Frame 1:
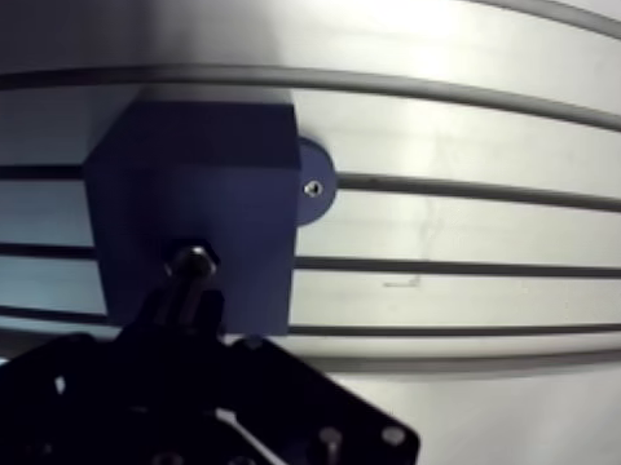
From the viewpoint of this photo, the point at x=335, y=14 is 7.8 in away.
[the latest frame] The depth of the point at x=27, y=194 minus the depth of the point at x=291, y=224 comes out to 2.5 in.
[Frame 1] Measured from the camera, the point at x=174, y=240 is 6.6 in away.
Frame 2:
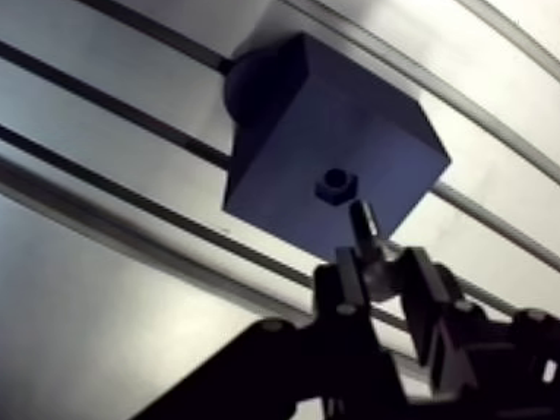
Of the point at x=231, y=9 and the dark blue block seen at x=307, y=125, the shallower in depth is the dark blue block seen at x=307, y=125.
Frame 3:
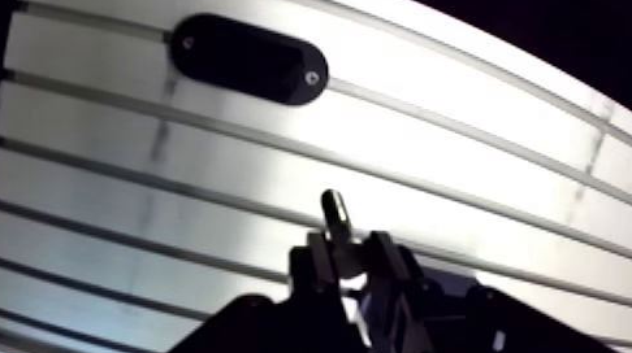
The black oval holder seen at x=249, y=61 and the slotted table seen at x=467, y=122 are 6.5 in apart.
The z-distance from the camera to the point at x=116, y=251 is 13.5 in.
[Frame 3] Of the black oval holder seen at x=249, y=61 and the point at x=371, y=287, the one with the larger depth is the black oval holder seen at x=249, y=61.
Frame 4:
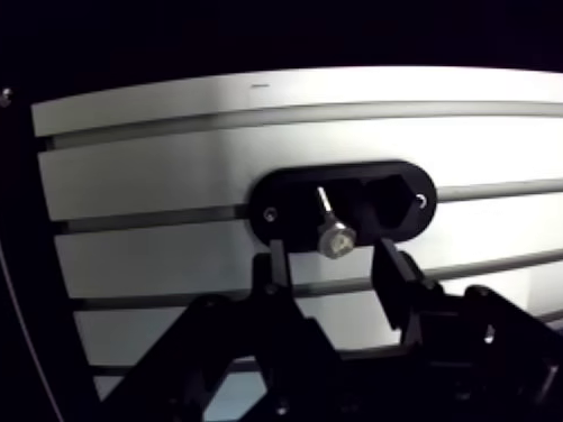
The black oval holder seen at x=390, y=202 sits 9.0 in from the camera.
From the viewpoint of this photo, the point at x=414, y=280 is 5.6 in away.
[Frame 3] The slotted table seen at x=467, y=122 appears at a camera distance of 14.1 in.
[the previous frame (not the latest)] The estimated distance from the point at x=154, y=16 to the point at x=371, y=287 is 9.1 in.
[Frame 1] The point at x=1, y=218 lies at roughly 9.3 in from the camera.
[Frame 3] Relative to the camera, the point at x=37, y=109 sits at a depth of 11.9 in.
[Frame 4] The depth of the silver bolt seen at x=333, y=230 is 7.3 in.
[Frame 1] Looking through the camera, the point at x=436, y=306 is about 11.4 in away.
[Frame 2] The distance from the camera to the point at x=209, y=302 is 14.2 in.
